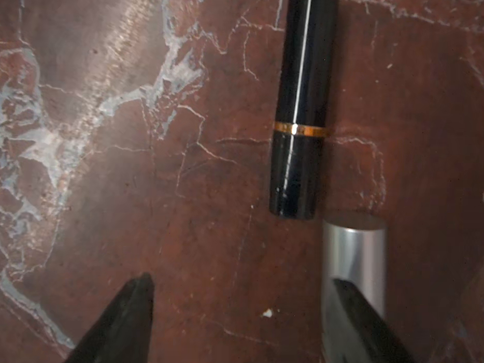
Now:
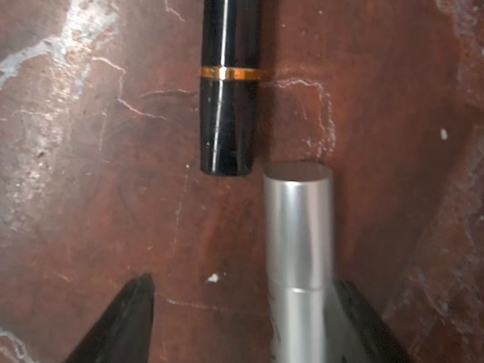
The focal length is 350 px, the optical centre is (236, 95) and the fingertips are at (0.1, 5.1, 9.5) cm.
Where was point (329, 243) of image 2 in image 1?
[381, 289]
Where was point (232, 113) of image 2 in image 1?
[300, 164]
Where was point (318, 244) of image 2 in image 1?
[371, 289]
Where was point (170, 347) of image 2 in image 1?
out of view
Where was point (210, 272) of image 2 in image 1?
[265, 307]
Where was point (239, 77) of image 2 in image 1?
[308, 133]
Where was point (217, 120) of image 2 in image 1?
[287, 169]
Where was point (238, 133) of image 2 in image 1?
[304, 182]
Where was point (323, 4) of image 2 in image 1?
[379, 74]
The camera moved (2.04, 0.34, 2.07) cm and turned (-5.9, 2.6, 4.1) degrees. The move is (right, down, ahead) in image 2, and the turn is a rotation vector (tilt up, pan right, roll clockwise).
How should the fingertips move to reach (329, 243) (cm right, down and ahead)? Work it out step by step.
In image 1: (381, 289)
Lens distortion: small
Without the rotation = (381, 289) rotated by (5.9, -2.6, -4.1) degrees = (368, 232)
Disparity in x = 368 - 329 = 39 px
Pixels from centre = 368 - 236 = 132 px
Depth = (focal length × move right - pixels from centre × move ahead) / disparity = (350 × 2.04 - 132 × 2.07) / 39 = (714 - 273.24) / 39 = 440.76 / 39 = 11.3 cm
Right of the camera ≈ 3.0 cm
Down from the camera ≈ 4.5 cm
From the fingertips = (right, down, depth) - fingertips = (3.0, 4.5, 11.3) - (0.1, 5.1, 9.5) = (2.9, -0.6, 1.8) cm
Would the fingertips close on that exact spot? no
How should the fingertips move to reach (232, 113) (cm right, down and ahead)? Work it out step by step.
In image 1: (300, 164)
Lens distortion: small
Without the rotation = (300, 164) rotated by (5.9, -2.6, -4.1) degrees = (286, 123)
Disparity in x = 286 - 232 = 54 px
Pixels from centre = 286 - 236 = 50 px
Depth = (focal length × move right - pixels from centre × move ahead) / disparity = (350 × 2.04 - 50 × 2.07) / 54 = (714 - 103.5) / 54 = 610.5 / 54 = 11.3 cm
Right of the camera = (x - centre x) × depth / focal length = (232 - 236) × 11.3 / 350 = -0.1 cm
Down from the camera = (y - centre y) × depth / focal length = (113 - 95) × 11.3 / 350 = 0.6 cm
From the fingertips = (right, down, depth) - fingertips = (-0.1, 0.6, 11.3) - (0.1, 5.1, 9.5) = (-0.2, -4.5, 1.8) cm
Would the fingertips close on that exact spot? no
